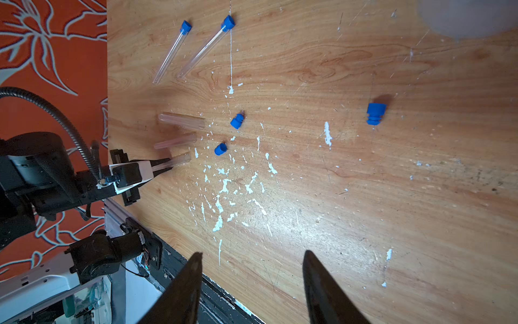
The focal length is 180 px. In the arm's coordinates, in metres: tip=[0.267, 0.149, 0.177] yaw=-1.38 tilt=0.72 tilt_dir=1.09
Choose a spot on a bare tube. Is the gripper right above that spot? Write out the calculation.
Bare tube: pixel (186, 138)
Spot straight below the gripper: (328, 196)
Gap right in the picture ≈ -0.282 m
Gap up in the picture ≈ 0.076 m
Picture right, in the arm's axes = (cos(yaw), sin(yaw)) = (cos(-1.38), sin(-1.38)) = (0.190, -0.982)
Picture up, in the arm's axes = (-sin(yaw), cos(yaw)) = (0.982, 0.190)
Move = gap right × picture right + gap up × picture up = -0.282 × (0.190, -0.982) + 0.076 × (0.982, 0.190) = (0.021, 0.291) m
New position = tip + move = (0.267, 0.149) + (0.021, 0.291) = (0.288, 0.440) m
Distance to move = √(0.021² + 0.291²) = 0.292 m
Lined up (within 0.02 m)? 0.292 ≥ 0.02, so no
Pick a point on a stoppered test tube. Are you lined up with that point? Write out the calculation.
Stoppered test tube: pixel (186, 26)
Spot straight below the gripper: (328, 196)
Gap right in the picture ≈ -0.264 m
Gap up in the picture ≈ 0.279 m
Picture right, in the arm's axes = (cos(yaw), sin(yaw)) = (cos(-1.38), sin(-1.38)) = (0.190, -0.982)
Picture up, in the arm's axes = (-sin(yaw), cos(yaw)) = (0.982, 0.190)
Move = gap right × picture right + gap up × picture up = -0.264 × (0.190, -0.982) + 0.279 × (0.982, 0.190) = (0.224, 0.312) m
New position = tip + move = (0.267, 0.149) + (0.224, 0.312) = (0.491, 0.461) m
Distance to move = √(0.224² + 0.312²) = 0.384 m
Lined up (within 0.02 m)? 0.384 ≥ 0.02, so no
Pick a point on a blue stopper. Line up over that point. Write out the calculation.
Blue stopper: pixel (376, 108)
Spot straight below the gripper: (328, 196)
Gap right in the picture ≈ 0.049 m
Gap up in the picture ≈ 0.095 m
Picture right, in the arm's axes = (cos(yaw), sin(yaw)) = (cos(-1.38), sin(-1.38)) = (0.190, -0.982)
Picture up, in the arm's axes = (-sin(yaw), cos(yaw)) = (0.982, 0.190)
Move = gap right × picture right + gap up × picture up = 0.049 × (0.190, -0.982) + 0.095 × (0.982, 0.190) = (0.103, -0.030) m
New position = tip + move = (0.267, 0.149) + (0.103, -0.030) = (0.370, 0.119) m
Distance to move = √(0.103² + (-0.030)²) = 0.107 m
Lined up before the move (within 0.02 m)? 0.107 ≥ 0.02, so no
